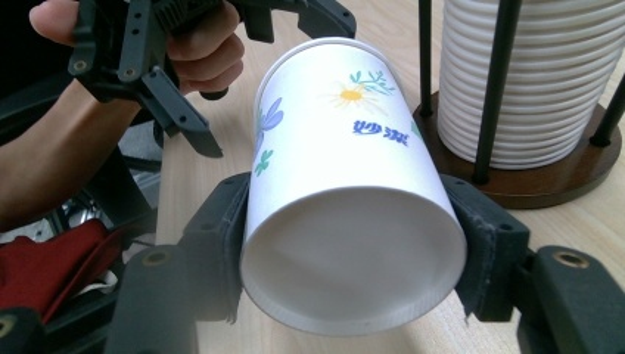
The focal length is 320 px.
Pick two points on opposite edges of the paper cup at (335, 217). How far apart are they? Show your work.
Actual span ≈ 8.2 cm
Endpoints: (271, 68), (383, 329)
Span in pixels = sqrt((383 - 271)^2 + (329 - 68)^2) = 284 px
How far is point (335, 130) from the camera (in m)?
0.066
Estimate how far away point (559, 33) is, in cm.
11.6
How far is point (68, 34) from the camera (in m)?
0.157
